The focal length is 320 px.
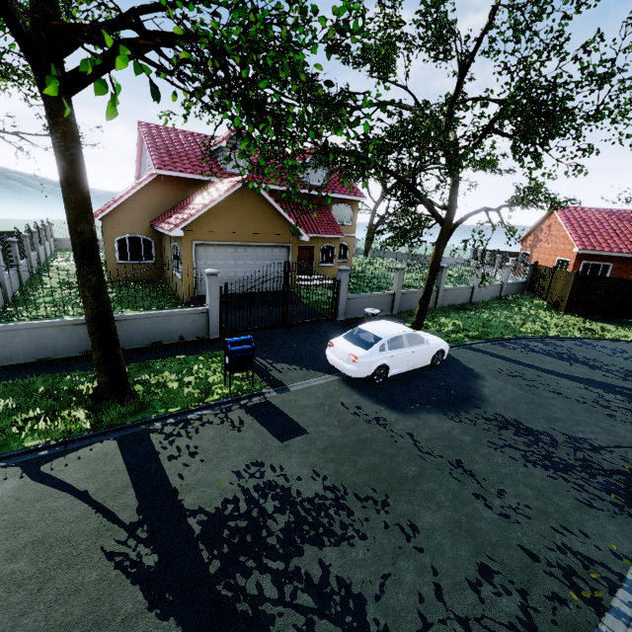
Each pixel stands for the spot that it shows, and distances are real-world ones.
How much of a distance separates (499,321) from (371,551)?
1541 cm

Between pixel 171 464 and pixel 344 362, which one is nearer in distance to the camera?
pixel 171 464

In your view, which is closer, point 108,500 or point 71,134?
point 108,500

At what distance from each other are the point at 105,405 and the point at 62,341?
339 centimetres

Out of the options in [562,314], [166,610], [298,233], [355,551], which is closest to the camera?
[166,610]

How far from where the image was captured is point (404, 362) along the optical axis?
979cm

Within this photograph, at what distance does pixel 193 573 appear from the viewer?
4.11 metres

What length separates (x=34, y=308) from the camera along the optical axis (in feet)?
42.3

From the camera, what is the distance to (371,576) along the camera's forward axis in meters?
4.25

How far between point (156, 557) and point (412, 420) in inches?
226

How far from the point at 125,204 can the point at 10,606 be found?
720 inches

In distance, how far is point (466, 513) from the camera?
531 cm

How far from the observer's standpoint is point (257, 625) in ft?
11.9

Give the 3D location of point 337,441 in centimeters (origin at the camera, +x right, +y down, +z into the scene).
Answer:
(46, 271, 679)

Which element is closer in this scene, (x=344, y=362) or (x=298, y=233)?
(x=344, y=362)

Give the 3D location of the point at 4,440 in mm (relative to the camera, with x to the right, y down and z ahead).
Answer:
(-5923, 2375, 6008)

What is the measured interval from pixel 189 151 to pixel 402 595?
23067mm

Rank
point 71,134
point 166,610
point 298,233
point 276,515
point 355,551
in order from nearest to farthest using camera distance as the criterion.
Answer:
point 166,610 → point 355,551 → point 276,515 → point 71,134 → point 298,233

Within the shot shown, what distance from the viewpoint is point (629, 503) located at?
5789mm

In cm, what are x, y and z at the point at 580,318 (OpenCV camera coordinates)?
(1573, 15, 1881)

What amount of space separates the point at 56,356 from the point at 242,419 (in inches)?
247

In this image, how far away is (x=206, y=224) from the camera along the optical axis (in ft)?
47.6

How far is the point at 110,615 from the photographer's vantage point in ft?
11.9
